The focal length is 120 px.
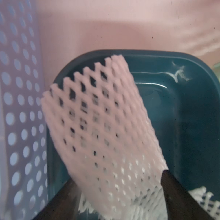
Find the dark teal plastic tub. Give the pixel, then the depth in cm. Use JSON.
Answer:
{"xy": [212, 86], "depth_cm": 11.1}

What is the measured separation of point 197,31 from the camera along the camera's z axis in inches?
6.58

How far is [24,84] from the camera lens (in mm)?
120

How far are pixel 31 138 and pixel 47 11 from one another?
151 millimetres

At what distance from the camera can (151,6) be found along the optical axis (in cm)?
16.7

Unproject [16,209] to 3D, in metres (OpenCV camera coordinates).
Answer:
(-0.066, 0.066, 0.095)

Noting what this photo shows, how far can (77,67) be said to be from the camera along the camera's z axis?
10.5 centimetres

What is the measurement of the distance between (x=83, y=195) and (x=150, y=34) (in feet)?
0.625

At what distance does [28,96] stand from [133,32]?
0.148 m

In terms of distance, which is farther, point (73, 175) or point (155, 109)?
point (155, 109)

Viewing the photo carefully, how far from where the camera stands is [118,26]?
0.166 metres

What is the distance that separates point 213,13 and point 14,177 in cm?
29.4

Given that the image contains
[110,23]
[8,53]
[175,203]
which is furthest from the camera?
[110,23]

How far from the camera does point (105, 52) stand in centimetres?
10.2

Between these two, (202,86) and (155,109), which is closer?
(202,86)

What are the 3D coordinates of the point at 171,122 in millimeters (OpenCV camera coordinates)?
(90, 17, 170)

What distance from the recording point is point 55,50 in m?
0.168

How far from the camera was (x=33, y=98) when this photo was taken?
13.5 cm

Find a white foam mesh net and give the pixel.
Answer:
(103,129)
